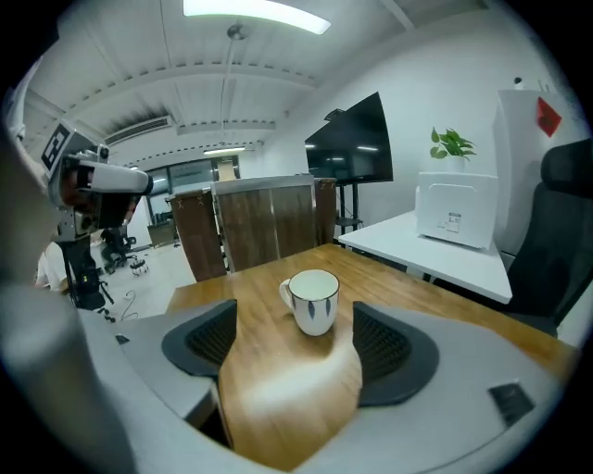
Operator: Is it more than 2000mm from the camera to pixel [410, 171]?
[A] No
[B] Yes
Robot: A
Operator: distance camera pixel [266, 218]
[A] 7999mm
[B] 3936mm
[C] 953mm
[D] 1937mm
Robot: C
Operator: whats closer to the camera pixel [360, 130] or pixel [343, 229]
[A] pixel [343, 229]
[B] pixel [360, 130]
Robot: B
